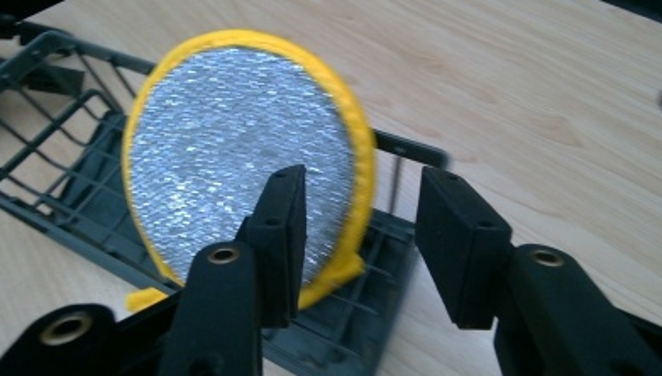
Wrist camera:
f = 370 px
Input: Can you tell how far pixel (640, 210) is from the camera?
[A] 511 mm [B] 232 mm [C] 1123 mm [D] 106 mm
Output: [B]
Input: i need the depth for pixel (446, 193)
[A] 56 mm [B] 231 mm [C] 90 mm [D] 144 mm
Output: [C]
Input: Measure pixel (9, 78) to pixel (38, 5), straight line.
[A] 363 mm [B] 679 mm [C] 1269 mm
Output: [A]
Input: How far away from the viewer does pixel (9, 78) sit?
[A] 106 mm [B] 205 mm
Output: [B]
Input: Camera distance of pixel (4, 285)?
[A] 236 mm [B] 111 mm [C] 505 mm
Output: [A]
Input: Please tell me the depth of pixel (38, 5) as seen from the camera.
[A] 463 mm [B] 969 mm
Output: [A]
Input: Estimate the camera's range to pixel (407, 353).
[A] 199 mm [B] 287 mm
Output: [A]
